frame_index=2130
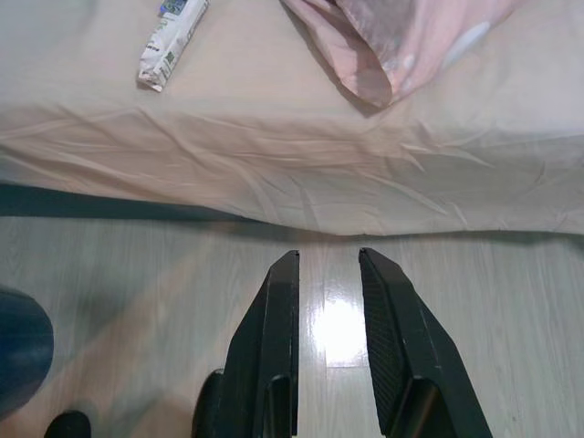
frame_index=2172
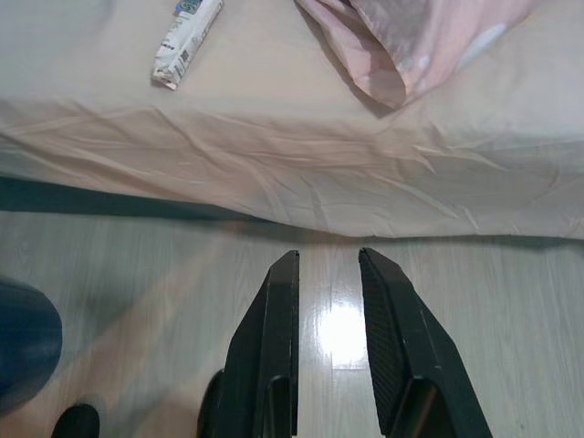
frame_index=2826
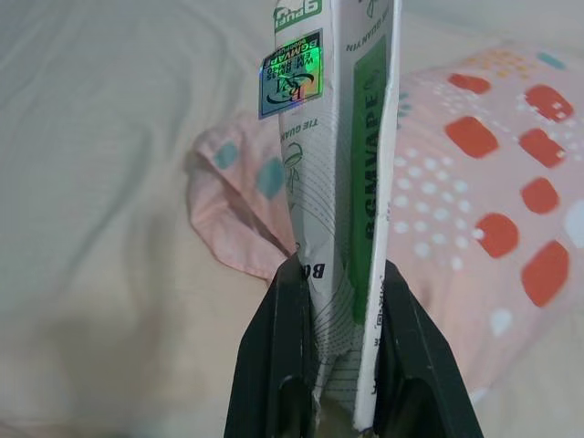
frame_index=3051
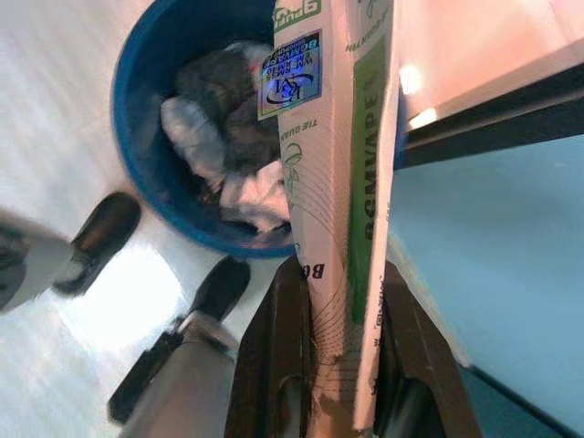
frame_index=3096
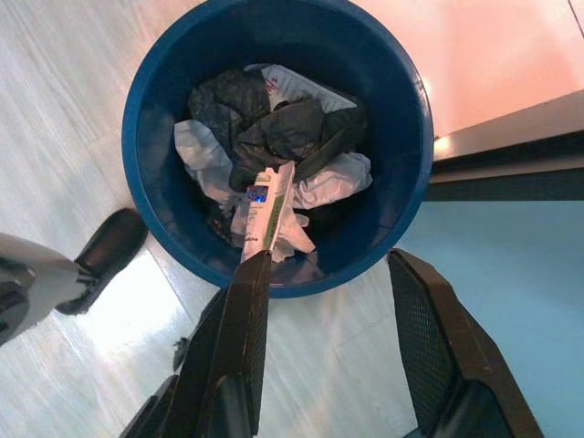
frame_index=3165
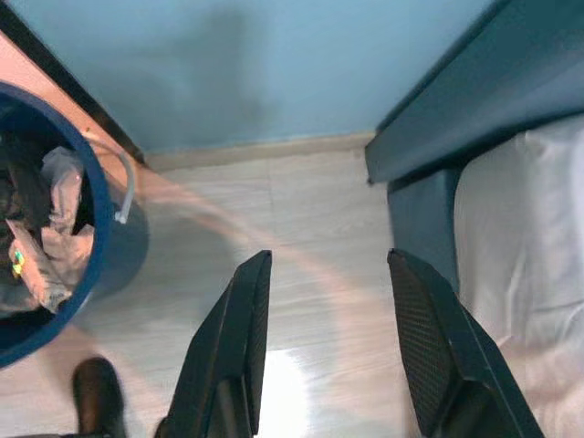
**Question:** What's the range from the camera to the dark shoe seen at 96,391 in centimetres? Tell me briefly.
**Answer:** About 60.1 cm.

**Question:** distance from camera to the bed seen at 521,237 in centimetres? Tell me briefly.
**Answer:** About 37.2 cm.

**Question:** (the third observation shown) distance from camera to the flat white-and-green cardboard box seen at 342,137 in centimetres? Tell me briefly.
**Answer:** Roughly 9.5 cm.

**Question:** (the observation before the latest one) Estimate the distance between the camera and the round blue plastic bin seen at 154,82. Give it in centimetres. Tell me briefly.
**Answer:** Its depth is about 32.9 cm.

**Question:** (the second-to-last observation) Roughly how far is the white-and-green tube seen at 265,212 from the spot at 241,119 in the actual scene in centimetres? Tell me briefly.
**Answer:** roughly 12.4 cm

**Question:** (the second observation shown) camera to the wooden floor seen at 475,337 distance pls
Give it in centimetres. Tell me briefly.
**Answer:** About 71.4 cm from the camera.

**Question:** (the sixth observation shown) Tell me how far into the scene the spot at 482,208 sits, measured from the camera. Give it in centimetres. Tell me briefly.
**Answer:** 43.0 cm from the camera.

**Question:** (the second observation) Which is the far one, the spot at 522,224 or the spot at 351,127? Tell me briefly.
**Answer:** Probably the spot at 522,224.

